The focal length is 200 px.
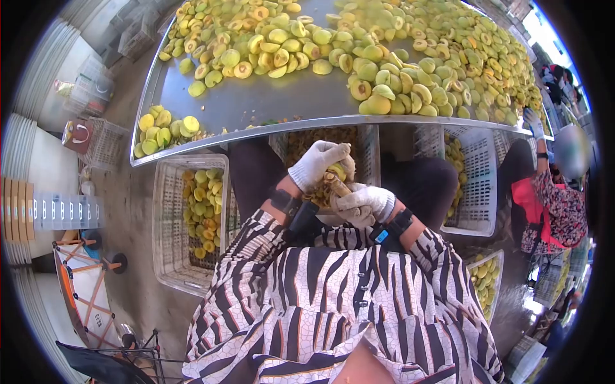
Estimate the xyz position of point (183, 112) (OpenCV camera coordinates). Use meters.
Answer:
(-0.396, -0.275, 0.536)

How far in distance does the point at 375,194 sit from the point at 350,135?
549 millimetres

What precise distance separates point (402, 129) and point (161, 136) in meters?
1.025

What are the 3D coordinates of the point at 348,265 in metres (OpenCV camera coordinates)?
(0.079, 0.119, 0.308)

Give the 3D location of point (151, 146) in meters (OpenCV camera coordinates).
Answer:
(-0.459, -0.146, 0.468)

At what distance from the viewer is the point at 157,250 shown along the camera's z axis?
638mm

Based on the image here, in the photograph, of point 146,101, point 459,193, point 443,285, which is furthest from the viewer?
point 459,193

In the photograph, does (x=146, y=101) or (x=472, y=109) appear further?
(x=146, y=101)

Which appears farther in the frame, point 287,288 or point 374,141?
point 374,141

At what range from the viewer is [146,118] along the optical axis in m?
0.462

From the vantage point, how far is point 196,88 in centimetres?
50.6

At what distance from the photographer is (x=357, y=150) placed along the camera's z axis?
78.5cm

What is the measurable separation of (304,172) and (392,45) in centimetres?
59.6

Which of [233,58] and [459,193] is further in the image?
[459,193]

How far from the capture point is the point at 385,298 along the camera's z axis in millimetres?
226

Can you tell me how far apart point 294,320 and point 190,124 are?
54.4 cm

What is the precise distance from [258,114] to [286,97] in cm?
9.5

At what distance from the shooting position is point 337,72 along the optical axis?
20.68 inches

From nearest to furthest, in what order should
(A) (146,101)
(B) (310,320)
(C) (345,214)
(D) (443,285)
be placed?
(B) (310,320)
(D) (443,285)
(C) (345,214)
(A) (146,101)

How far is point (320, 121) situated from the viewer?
0.442 m

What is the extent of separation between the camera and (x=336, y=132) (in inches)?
31.79

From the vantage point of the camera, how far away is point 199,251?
845 mm

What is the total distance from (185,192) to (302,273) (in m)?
0.798
